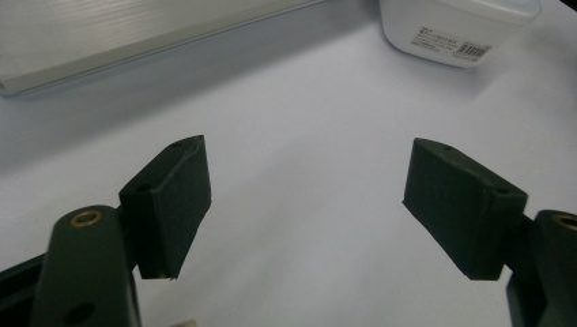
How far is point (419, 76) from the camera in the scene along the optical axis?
0.871ft

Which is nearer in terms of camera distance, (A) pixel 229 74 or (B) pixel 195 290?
(B) pixel 195 290

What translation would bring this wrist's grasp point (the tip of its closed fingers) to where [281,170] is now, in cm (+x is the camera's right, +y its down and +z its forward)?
(-0.9, 0.9, 7.7)

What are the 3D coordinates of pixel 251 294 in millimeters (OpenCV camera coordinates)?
(-19, 65, 146)

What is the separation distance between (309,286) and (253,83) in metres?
0.141

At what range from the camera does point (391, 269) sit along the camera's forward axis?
0.560 feet

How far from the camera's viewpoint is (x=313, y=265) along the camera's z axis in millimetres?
161

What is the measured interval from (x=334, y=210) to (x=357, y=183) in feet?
0.090

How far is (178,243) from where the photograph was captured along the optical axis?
8.4 cm

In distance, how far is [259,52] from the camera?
0.756 feet

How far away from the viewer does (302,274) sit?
15.7 centimetres

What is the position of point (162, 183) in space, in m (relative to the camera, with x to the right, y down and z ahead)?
(-0.032, 0.005, 0.076)

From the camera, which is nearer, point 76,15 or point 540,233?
point 540,233

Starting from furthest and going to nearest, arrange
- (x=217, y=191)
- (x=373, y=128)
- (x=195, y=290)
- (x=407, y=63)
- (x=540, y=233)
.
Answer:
(x=407, y=63) > (x=373, y=128) > (x=217, y=191) > (x=195, y=290) > (x=540, y=233)

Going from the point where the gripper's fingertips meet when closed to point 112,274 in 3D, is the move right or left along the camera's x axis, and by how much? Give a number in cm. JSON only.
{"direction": "left", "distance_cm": 3.8}

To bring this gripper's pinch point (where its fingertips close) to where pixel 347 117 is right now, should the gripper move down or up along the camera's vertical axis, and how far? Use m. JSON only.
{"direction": "up", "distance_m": 0.029}

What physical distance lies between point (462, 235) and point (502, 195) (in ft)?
0.054

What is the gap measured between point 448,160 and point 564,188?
236mm

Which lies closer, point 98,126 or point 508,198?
point 508,198

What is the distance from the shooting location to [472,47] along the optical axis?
10.01 inches

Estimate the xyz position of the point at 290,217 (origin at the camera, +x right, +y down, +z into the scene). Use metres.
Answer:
(0.001, 0.031, 0.171)

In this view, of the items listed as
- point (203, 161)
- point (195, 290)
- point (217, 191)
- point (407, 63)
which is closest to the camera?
point (203, 161)

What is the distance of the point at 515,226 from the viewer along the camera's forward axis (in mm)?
75

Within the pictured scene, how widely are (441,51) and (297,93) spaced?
0.479 ft

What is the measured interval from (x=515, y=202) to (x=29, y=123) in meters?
0.219

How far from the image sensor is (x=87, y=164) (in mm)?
157

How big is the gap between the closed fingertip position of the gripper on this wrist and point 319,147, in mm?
94
